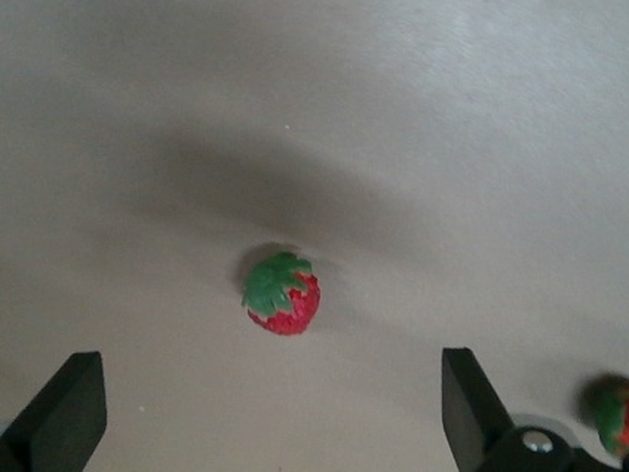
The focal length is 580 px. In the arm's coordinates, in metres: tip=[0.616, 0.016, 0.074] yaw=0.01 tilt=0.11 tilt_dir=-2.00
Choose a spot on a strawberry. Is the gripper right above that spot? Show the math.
Strawberry: pixel (281, 293)
Going straight down, the gripper lands at: (291, 268)
Error right in the picture ≈ -0.004 m
Error up in the picture ≈ -0.008 m
Picture right, in the arm's axes = (cos(yaw), sin(yaw)) = (cos(0.01), sin(0.01)) = (1.000, 0.010)
Picture up, in the arm's axes = (-sin(yaw), cos(yaw)) = (-0.010, 1.000)
Move = error right × picture right + error up × picture up = -0.004 × (1.000, 0.010) + (-0.008) × (-0.010, 1.000) = (-0.004, -0.008) m
New position = tip + move = (0.616, 0.016) + (-0.004, -0.008) = (0.612, 0.008) m
Distance to move = √((-0.004)² + (-0.008)²) = 0.009 m
Lined up (within 0.02 m)? 0.009 < 0.02, so yes
